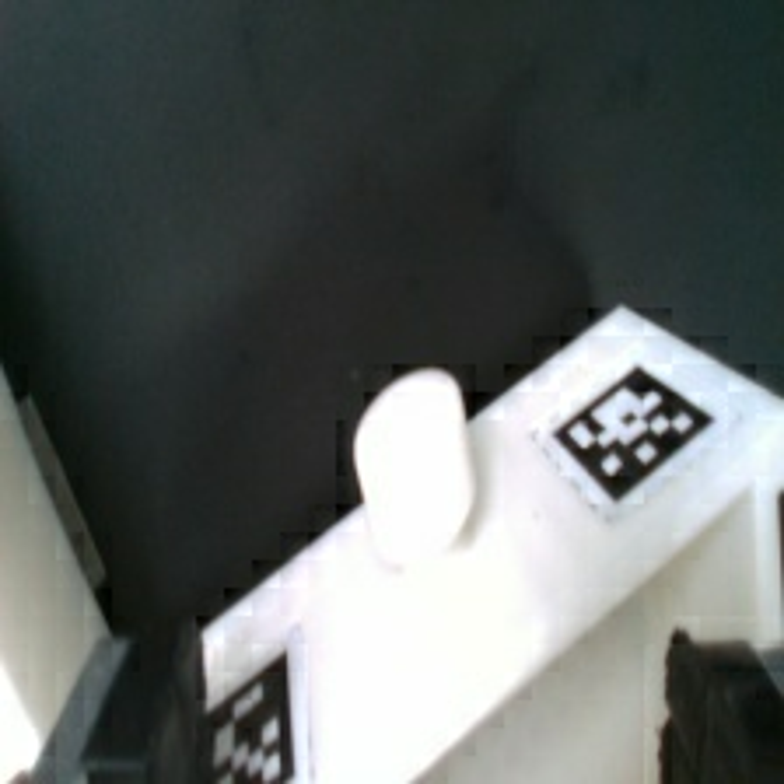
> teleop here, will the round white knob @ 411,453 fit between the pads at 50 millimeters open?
Yes
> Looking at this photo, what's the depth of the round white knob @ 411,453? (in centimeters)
9.5 centimeters
